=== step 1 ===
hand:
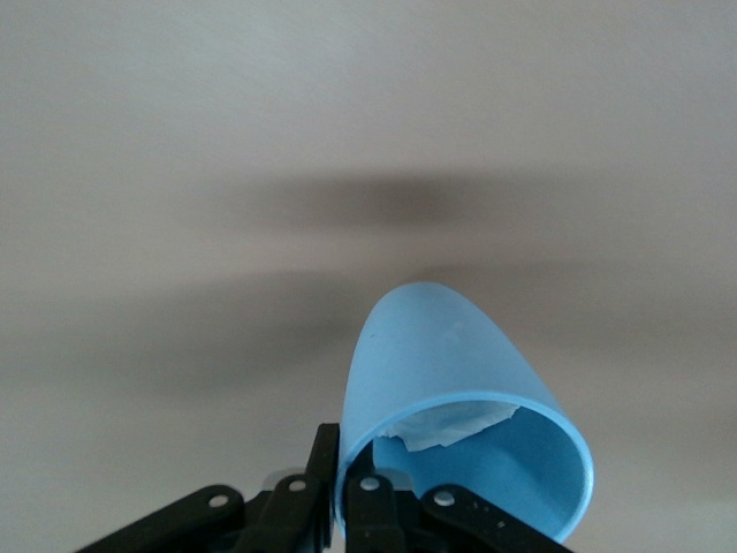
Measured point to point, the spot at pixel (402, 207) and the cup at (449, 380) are 0.158 m apart.
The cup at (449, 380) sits 0.127 m from the camera.
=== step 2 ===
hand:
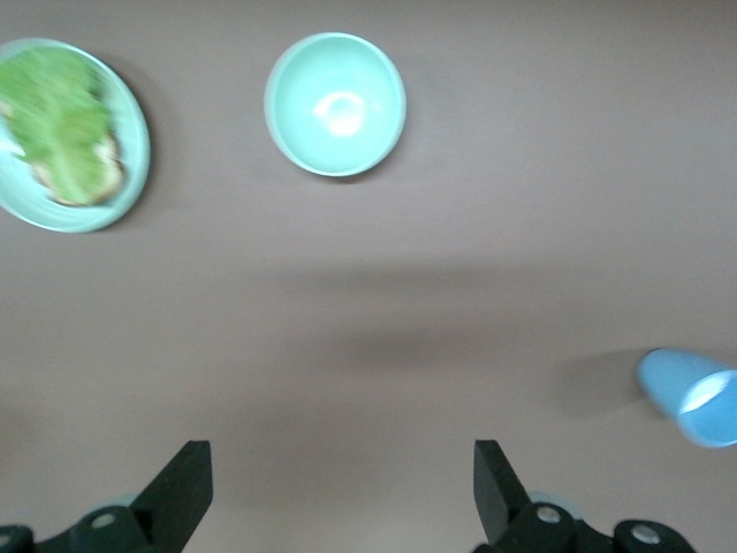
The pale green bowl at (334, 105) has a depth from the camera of 0.479 m.
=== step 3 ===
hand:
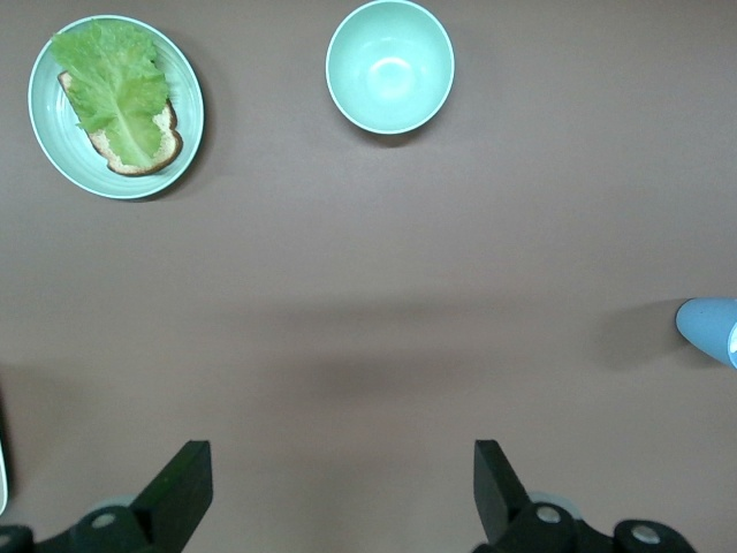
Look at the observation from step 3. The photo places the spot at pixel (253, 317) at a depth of 0.564 m.
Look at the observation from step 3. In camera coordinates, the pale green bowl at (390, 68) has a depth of 0.505 m.
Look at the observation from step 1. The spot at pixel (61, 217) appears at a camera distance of 0.254 m.
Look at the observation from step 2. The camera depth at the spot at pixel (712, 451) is 0.551 m.
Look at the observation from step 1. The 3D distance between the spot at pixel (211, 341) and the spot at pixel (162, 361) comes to 0.036 m.
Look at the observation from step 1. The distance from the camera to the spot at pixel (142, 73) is 0.230 m.
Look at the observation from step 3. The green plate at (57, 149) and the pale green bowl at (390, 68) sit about 0.400 m from each other.
